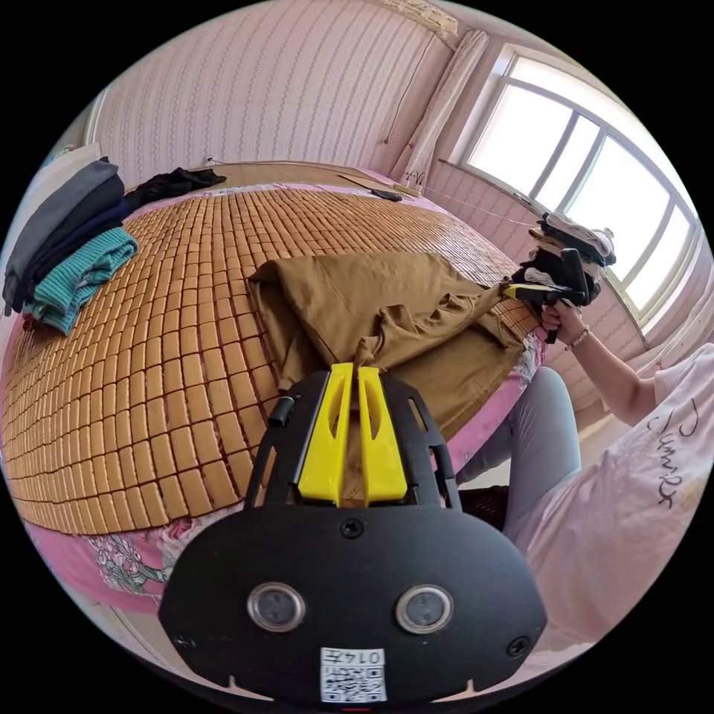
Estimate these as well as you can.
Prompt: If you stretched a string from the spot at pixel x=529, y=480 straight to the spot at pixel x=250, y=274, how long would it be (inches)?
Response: 29.9 in

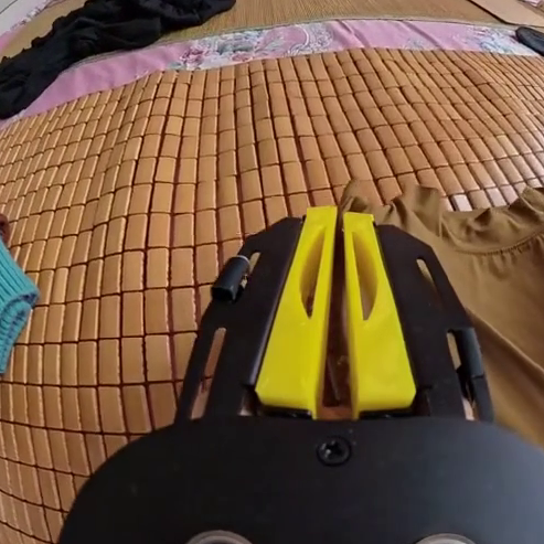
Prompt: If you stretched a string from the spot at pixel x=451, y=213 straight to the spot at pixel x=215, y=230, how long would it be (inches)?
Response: 8.7 in

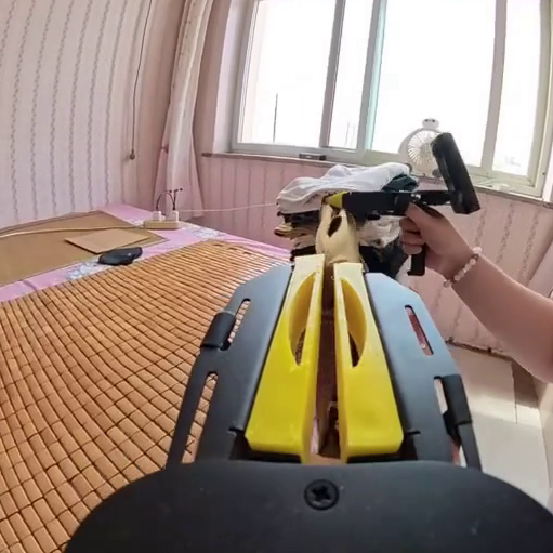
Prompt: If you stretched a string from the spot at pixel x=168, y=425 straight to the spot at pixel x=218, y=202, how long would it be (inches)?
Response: 82.6 in

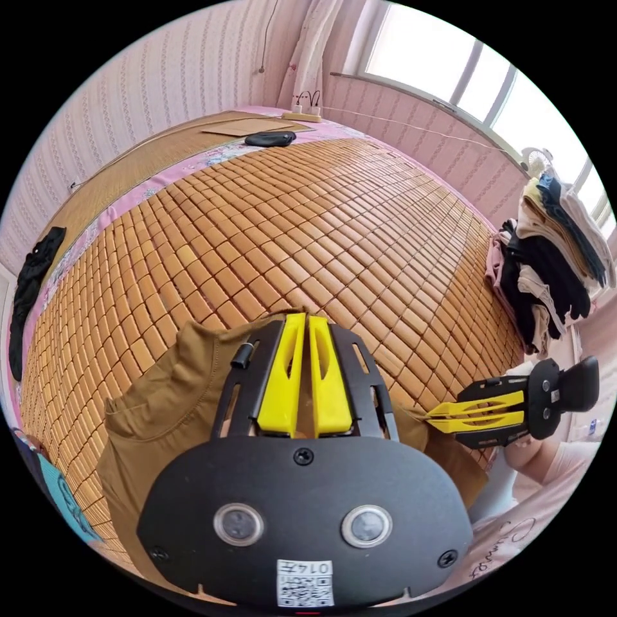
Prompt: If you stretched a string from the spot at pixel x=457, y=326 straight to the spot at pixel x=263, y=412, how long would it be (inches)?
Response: 13.2 in

